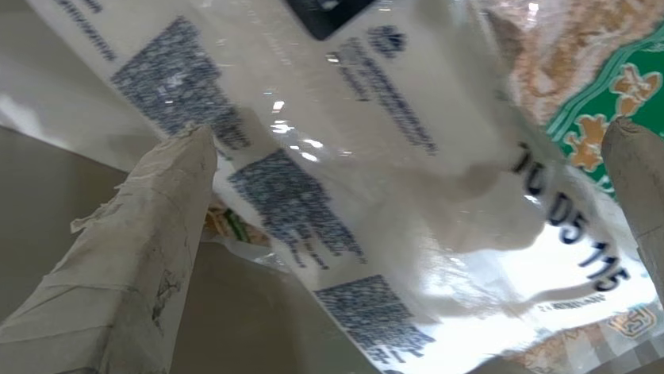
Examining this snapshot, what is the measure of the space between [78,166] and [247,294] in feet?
0.280

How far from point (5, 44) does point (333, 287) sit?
0.426 feet

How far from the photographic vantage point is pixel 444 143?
119 mm

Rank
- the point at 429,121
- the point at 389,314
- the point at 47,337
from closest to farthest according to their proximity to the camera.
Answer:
the point at 47,337 → the point at 429,121 → the point at 389,314

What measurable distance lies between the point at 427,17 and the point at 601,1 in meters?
0.085

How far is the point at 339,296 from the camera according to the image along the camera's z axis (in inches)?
6.37

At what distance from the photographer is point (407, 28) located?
0.108 meters

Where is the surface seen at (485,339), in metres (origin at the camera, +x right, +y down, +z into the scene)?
(0.048, 0.047, 0.157)

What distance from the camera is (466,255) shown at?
135 millimetres

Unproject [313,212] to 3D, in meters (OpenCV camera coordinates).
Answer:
(-0.005, 0.007, 0.147)

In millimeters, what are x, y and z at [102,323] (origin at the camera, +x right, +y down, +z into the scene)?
(-31, 18, 72)

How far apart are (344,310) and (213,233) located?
2.77 inches

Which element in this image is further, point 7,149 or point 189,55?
point 7,149

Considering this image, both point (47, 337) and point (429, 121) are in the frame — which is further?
point (429, 121)

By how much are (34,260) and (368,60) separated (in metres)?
0.140

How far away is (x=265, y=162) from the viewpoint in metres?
0.142

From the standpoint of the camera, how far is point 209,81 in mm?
133

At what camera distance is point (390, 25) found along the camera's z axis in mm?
109

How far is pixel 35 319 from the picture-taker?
73mm

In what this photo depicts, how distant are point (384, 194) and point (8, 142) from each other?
144 millimetres

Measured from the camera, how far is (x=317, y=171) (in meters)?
0.137

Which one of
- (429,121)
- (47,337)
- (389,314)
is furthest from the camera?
(389,314)
